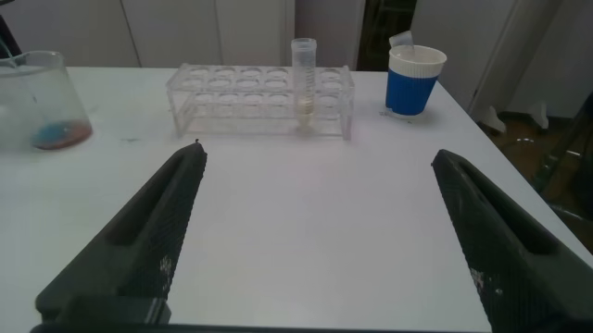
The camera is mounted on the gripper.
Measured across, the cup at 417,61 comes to 6.1 cm.
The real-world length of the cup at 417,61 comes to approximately 10.1 cm.
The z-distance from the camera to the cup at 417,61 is 43.3 cm.
